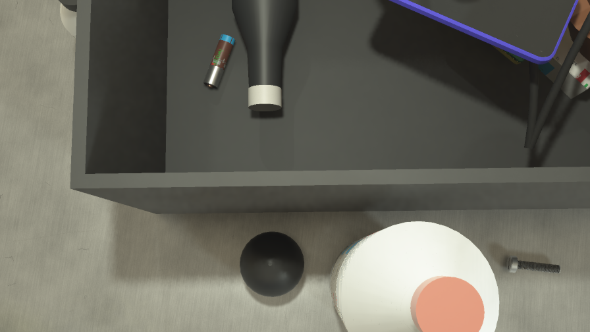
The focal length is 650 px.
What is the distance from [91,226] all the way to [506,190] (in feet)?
1.24

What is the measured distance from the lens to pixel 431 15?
0.47 meters

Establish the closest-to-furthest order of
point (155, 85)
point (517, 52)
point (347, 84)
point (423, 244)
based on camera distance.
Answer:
point (423, 244) < point (517, 52) < point (155, 85) < point (347, 84)

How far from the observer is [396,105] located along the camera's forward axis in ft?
2.01

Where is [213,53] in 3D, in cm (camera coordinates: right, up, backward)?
(-7.9, 10.9, -62.4)

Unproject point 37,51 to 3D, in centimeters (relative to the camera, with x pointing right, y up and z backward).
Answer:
(-25.1, 11.1, -63.2)

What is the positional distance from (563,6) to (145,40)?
1.070 feet

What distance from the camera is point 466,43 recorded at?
0.62m

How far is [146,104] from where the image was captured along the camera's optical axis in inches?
21.30

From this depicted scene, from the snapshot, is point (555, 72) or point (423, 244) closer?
point (423, 244)

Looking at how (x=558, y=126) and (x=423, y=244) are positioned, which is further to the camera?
(x=558, y=126)

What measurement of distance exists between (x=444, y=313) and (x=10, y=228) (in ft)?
1.52

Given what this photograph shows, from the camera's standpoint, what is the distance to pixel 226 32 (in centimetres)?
62.7

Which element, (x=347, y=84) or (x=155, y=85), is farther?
(x=347, y=84)

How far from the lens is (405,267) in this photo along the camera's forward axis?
32.7 centimetres

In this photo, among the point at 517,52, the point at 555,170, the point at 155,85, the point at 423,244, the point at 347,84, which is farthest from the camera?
the point at 347,84

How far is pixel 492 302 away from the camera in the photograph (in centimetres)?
34.7

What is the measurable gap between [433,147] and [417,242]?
0.904ft

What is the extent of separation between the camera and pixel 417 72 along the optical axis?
61.7 cm

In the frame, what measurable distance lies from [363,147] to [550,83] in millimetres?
187

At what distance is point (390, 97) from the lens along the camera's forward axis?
0.61 m

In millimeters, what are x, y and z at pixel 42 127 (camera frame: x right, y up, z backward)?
(-241, 37, -621)

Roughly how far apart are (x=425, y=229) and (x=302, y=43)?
312 mm
